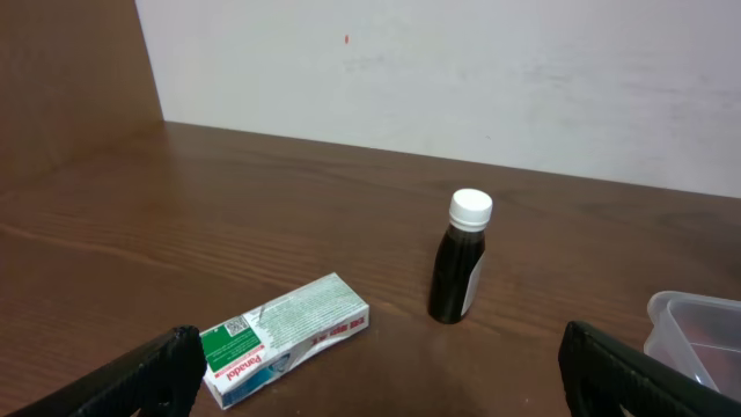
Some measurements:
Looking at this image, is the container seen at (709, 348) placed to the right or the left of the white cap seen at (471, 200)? right
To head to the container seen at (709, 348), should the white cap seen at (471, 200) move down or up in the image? down
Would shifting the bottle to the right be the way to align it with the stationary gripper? No.
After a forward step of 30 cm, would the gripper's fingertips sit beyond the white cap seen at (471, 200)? Yes.
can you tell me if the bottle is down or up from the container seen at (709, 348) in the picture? up
